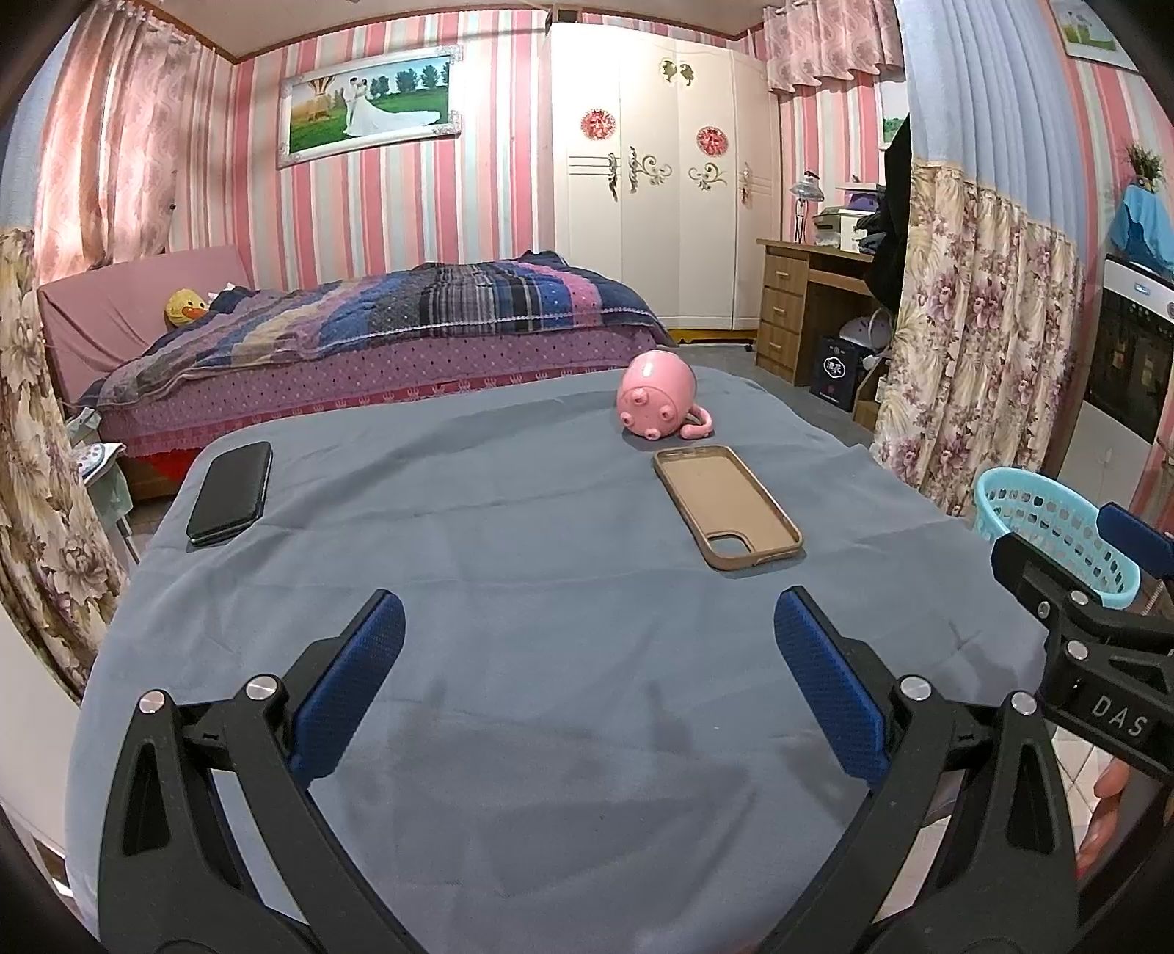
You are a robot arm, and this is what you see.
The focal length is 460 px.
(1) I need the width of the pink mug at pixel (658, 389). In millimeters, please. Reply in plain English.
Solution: To fit around the pink mug at pixel (658, 389), the fingers should spread 85 millimeters.
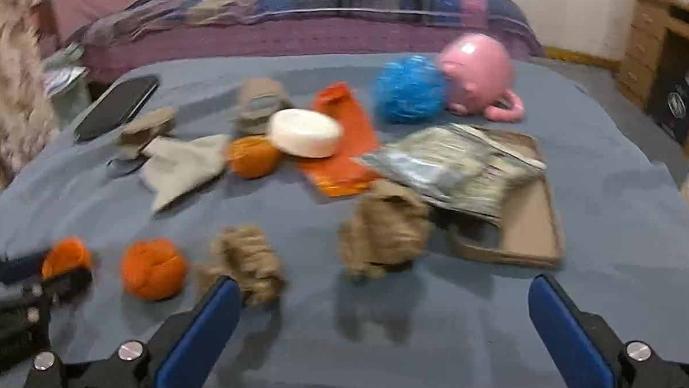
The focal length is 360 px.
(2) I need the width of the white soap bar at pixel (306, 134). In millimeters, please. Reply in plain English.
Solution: To fit around the white soap bar at pixel (306, 134), the fingers should spread 59 millimeters.
